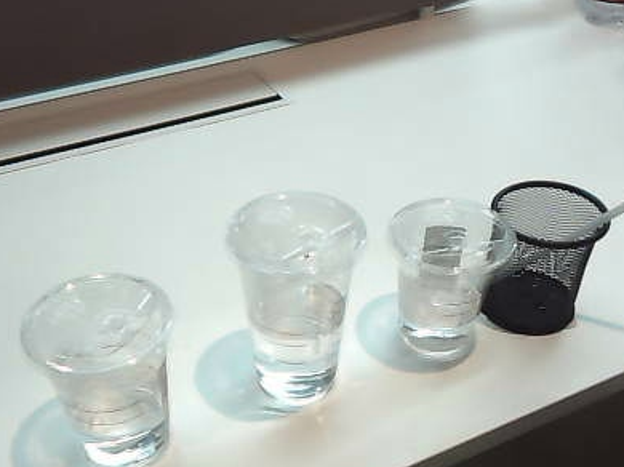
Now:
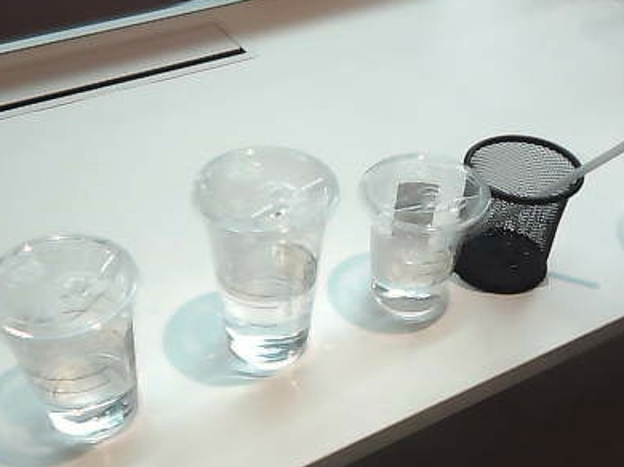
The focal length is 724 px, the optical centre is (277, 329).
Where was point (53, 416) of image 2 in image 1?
[88, 447]
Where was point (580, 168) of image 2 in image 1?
[606, 213]
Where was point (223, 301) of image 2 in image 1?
[253, 338]
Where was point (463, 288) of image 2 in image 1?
[489, 329]
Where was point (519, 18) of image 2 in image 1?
[550, 65]
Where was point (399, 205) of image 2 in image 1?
[426, 248]
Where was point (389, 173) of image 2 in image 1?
[416, 217]
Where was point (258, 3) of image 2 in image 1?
[295, 52]
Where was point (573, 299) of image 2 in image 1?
[601, 341]
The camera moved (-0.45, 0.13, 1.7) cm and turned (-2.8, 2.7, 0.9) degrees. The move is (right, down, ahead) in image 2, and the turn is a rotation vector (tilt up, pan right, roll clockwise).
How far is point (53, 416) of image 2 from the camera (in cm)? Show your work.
Match in image 1: (88, 447)
Lens distortion: small
Corrected for the turn = (88, 447) rotated by (2.8, -2.7, -0.9) degrees = (54, 416)
Parallax in x = 54 - 53 = 1 px, too small to triangulate
Depth by eye ~ 49.5 cm
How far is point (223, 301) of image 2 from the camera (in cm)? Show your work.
Match in image 1: (253, 338)
Lens distortion: small
Corrected for the turn = (253, 338) rotated by (2.8, -2.7, -0.9) degrees = (219, 303)
Parallax in x = 219 - 223 = -4 px, too small to triangulate
Depth by eye ~ 52.9 cm
